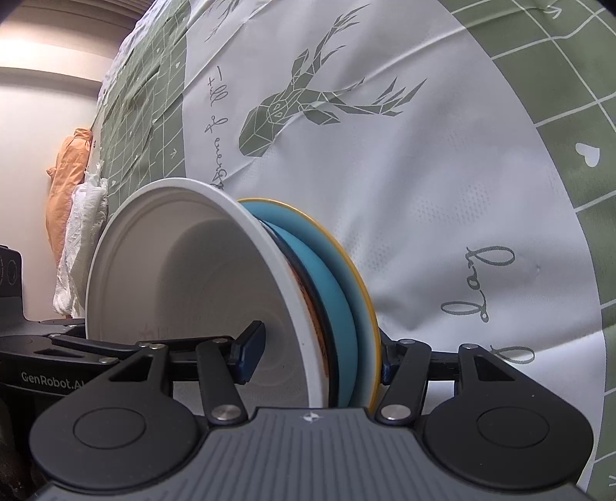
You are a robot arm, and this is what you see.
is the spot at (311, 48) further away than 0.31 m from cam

No

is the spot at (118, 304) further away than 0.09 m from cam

Yes

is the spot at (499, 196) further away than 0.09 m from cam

Yes

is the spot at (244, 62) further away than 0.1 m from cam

Yes

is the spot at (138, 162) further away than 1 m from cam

No

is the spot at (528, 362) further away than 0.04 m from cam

Yes

